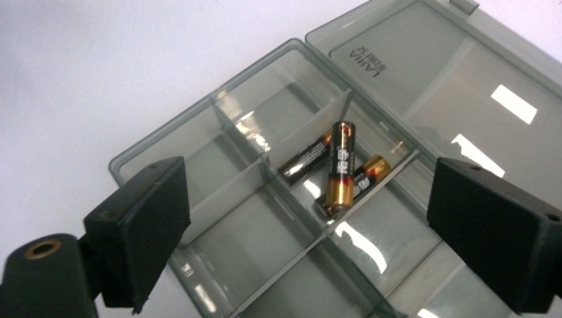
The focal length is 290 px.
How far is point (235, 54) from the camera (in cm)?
22.1
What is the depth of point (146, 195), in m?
0.071
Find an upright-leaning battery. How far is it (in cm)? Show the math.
Position in the image: (342, 147)
Edges: (339, 211), (341, 121)
Size in the image = sqrt((341 - 339)^2 + (211 - 121)^2) = 90 px
True size: about 5.1 cm
Depth = focal length * true size / size in the image = 290 * 5.1 / 90 = 16.4 cm
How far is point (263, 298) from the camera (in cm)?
16.0
